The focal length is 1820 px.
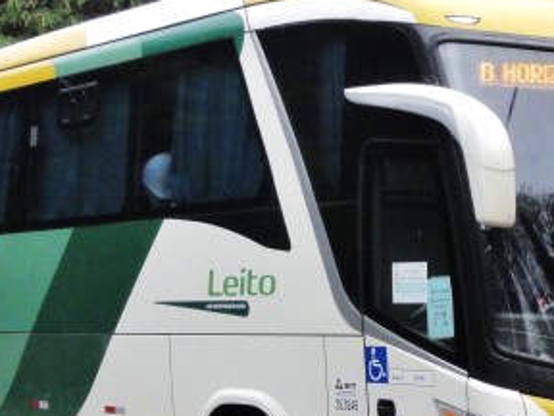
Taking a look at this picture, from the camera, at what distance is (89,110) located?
12232mm

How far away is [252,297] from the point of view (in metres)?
10.4

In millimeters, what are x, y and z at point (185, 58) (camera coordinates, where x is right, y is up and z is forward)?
(-558, 911, 11181)

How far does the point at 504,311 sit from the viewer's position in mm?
8810

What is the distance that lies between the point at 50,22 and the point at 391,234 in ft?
47.2

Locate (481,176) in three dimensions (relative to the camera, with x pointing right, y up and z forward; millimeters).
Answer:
(922, 143, 8195)

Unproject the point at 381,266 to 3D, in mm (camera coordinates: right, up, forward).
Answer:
(545, -305, 9464)

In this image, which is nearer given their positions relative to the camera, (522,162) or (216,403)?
(522,162)

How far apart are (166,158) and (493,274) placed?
3021 millimetres

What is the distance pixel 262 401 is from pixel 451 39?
241cm

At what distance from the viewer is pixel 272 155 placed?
10.2 metres

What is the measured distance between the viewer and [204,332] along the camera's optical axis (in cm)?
1088

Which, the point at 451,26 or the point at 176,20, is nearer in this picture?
the point at 451,26

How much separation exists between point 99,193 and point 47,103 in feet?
3.69

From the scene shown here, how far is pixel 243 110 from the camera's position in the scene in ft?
34.6

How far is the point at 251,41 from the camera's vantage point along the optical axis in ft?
34.5

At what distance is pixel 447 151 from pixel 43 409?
4697 millimetres

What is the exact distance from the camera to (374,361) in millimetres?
9476

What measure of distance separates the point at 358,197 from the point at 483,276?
1.02m

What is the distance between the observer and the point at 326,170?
9835 millimetres
